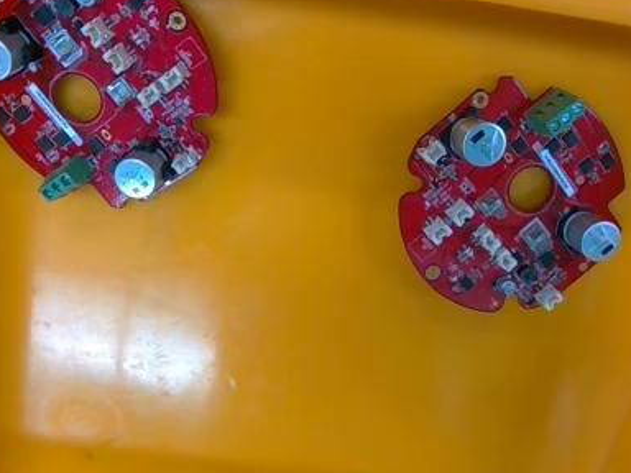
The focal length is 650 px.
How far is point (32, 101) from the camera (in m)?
0.241
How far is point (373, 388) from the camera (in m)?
0.296
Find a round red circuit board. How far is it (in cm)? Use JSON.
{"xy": [464, 232], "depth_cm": 25.1}
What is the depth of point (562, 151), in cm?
24.8
